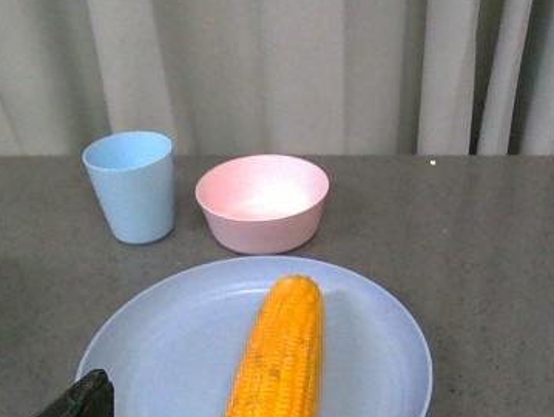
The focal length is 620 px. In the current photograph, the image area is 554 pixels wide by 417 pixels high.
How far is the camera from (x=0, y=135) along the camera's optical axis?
0.746 meters

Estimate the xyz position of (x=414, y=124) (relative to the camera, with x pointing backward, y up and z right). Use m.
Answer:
(-0.711, 0.097, 0.160)

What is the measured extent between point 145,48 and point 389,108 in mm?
272

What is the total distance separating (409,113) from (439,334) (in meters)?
0.332

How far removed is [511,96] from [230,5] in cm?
31.6

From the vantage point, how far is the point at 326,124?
0.697 metres

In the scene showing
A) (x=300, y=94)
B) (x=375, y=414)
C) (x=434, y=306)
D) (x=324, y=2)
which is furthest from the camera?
(x=300, y=94)

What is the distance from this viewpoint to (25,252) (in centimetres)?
57.1

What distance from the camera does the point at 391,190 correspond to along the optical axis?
2.116 ft

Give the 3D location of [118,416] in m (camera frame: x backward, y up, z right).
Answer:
(-0.383, -0.130, -0.099)

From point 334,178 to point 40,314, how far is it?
0.331m

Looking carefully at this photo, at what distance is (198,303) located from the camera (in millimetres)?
473

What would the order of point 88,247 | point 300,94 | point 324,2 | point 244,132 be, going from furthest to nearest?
point 244,132 > point 300,94 > point 324,2 > point 88,247

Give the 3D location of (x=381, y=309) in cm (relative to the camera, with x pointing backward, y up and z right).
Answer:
(-44.1, -7.4, 7.7)

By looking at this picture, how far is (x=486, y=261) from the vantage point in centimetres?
52.3

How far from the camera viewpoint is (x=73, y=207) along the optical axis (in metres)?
0.638

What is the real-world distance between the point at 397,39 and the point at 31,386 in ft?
1.577

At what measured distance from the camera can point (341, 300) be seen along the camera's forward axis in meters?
0.464

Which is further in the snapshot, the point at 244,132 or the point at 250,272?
the point at 244,132

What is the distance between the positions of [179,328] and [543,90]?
46.6 centimetres

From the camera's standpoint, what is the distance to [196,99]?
0.718 meters

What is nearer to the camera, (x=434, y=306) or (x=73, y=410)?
(x=73, y=410)

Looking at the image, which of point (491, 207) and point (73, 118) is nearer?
point (491, 207)
